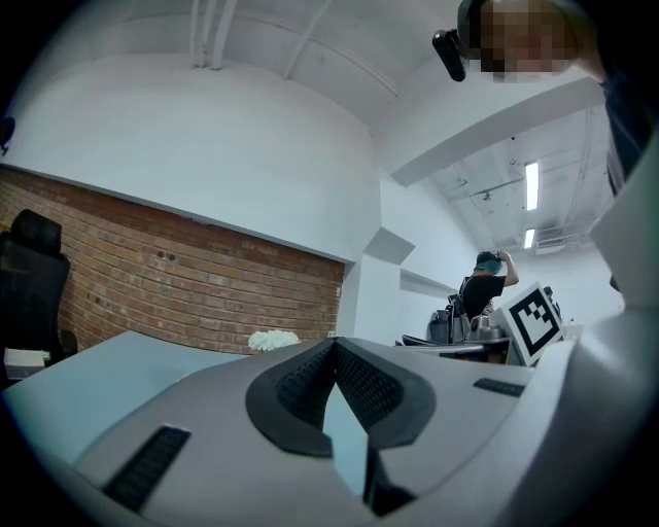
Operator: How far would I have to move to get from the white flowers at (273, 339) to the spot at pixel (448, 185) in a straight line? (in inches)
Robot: Straight line: 119.8 inches.
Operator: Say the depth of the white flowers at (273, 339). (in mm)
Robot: I'd say 377 millimeters.
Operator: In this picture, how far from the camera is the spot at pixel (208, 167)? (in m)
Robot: 0.631 meters from the camera.
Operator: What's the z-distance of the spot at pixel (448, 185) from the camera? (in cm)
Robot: About 206.6 centimeters.
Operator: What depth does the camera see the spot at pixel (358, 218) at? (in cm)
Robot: It's 111.7 centimeters away.
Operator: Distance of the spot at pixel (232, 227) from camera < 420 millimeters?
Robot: No.
